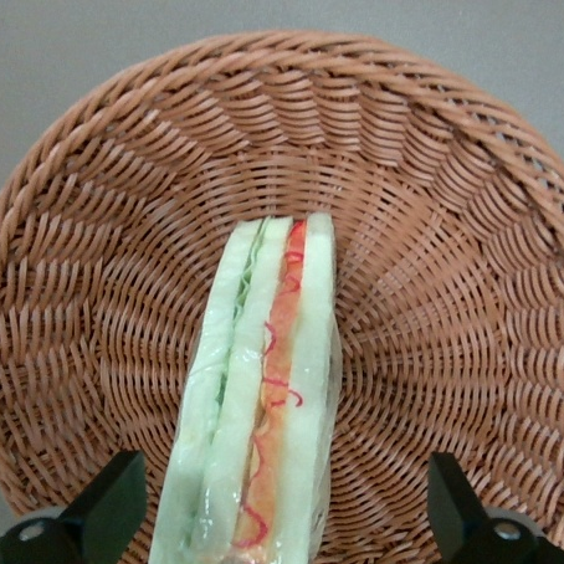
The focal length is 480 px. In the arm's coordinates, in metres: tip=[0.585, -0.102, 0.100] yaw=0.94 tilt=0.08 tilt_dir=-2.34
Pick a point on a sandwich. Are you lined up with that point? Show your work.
Sandwich: at (260, 411)
Spot straight below the gripper: (290, 458)
Gap right in the image ≈ -0.011 m
Gap up in the image ≈ 0.015 m
Image right, in the arm's axes = (cos(yaw), sin(yaw)) = (cos(0.94), sin(0.94)) = (0.590, 0.808)
Image up, in the arm's axes = (-sin(yaw), cos(yaw)) = (-0.808, 0.590)
Move = gap right * image right + gap up * image up = -0.011 * (0.590, 0.808) + 0.015 * (-0.808, 0.590) = (-0.019, 0.000) m
Goal = tip + move = (0.585, -0.102) + (-0.019, 0.000) = (0.566, -0.102) m
Distance to move = sqrt((-0.019)^2 + 0.000^2) = 0.019 m
Lined up (within 0.02 m)? 0.019 < 0.02, so yes
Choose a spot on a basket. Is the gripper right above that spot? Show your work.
Basket: at (485, 300)
Spot straight below the gripper: (290, 458)
Gap right in the image ≈ 0.085 m
Gap up in the image ≈ 0.041 m
Image right, in the arm's axes = (cos(yaw), sin(yaw)) = (cos(0.94), sin(0.94)) = (0.590, 0.808)
Image up, in the arm's axes = (-sin(yaw), cos(yaw)) = (-0.808, 0.590)
Move = gap right * image right + gap up * image up = 0.085 * (0.590, 0.808) + 0.041 * (-0.808, 0.590) = (0.017, 0.093) m
Goal = tip + move = (0.585, -0.102) + (0.017, 0.093) = (0.602, -0.009) m
Distance to move = sqrt(0.017^2 + 0.093^2) = 0.095 m
Lined up (within 0.02 m)? 0.095 >= 0.02, so no
